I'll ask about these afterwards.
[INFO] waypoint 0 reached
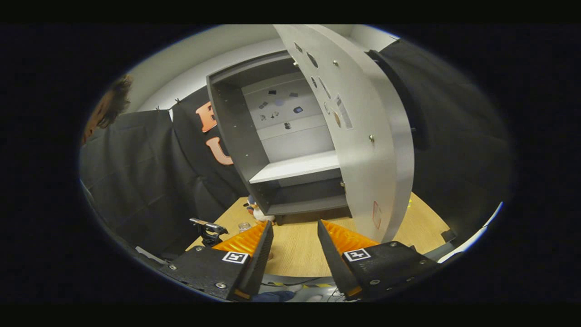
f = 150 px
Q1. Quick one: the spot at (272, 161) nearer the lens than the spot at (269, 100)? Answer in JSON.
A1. {"estimate": false}

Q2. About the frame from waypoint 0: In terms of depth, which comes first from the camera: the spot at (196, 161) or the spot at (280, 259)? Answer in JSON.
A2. {"estimate": "spot at (280, 259)"}

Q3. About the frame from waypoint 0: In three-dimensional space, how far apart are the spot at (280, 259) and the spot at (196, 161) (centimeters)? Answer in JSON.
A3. {"estimate_cm": 111.7}

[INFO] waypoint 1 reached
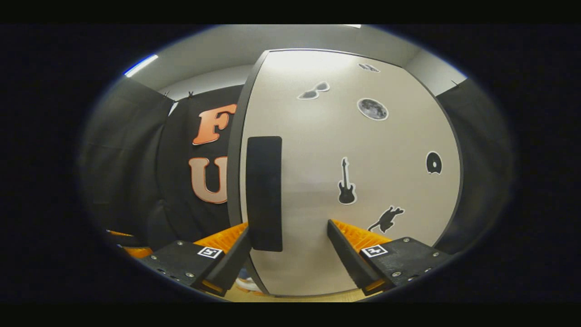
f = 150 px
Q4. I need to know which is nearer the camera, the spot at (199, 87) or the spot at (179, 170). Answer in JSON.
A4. {"estimate": "spot at (179, 170)"}

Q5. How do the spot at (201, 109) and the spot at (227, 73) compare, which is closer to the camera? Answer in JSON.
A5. {"estimate": "spot at (201, 109)"}

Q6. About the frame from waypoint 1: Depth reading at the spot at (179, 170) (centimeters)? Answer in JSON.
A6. {"estimate_cm": 45.0}

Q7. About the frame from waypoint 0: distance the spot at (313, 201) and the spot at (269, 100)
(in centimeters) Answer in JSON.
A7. {"estimate_cm": 70.6}

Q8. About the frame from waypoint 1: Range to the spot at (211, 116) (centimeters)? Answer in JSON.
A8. {"estimate_cm": 50.5}

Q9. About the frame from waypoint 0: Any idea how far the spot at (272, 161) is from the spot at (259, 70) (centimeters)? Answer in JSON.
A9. {"estimate_cm": 62.0}

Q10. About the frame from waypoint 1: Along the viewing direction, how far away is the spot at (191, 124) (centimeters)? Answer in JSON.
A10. {"estimate_cm": 48.6}

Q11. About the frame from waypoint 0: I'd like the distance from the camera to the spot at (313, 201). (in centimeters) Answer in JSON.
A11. {"estimate_cm": 71.1}

